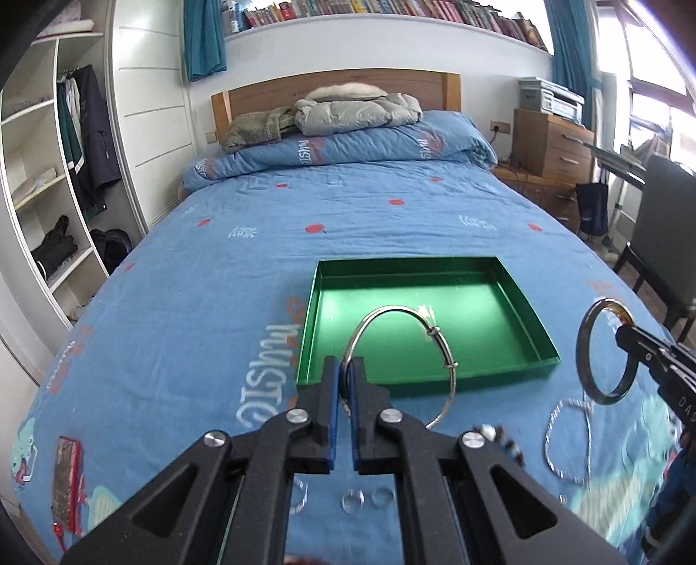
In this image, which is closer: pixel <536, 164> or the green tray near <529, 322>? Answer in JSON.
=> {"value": "green tray near <529, 322>"}
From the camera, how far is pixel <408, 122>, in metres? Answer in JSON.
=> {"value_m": 1.054}
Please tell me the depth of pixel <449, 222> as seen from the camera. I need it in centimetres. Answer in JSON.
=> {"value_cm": 58.0}
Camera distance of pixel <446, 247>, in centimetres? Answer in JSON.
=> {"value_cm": 49.4}
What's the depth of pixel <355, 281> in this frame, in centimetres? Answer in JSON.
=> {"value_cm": 41.6}
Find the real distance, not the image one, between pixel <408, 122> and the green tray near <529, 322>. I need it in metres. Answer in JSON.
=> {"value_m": 1.135}
